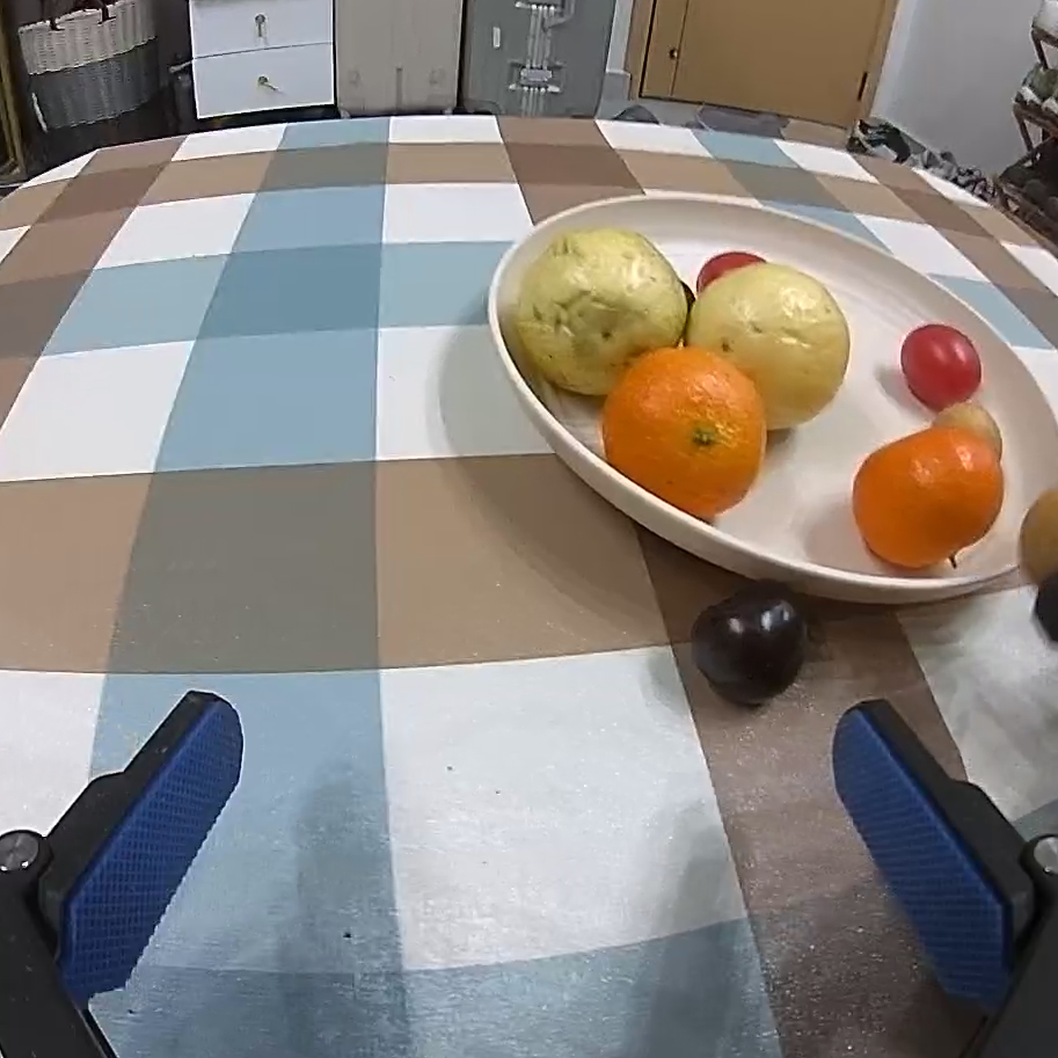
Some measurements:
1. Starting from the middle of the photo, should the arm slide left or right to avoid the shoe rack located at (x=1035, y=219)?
left
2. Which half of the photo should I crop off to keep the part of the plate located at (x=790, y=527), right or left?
left
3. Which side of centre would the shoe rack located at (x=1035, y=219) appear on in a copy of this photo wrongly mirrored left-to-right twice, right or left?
right
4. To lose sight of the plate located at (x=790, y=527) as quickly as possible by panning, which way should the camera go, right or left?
left
